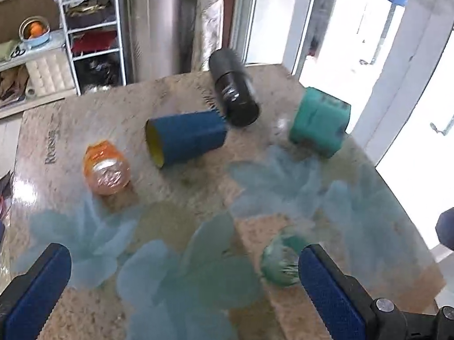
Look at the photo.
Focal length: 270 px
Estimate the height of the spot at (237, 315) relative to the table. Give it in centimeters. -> 0.0
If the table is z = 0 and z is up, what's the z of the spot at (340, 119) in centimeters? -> 9.0
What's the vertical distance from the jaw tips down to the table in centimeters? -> 21.0
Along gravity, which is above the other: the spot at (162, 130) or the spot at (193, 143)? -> spot at (162, 130)
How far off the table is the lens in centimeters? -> 33.4
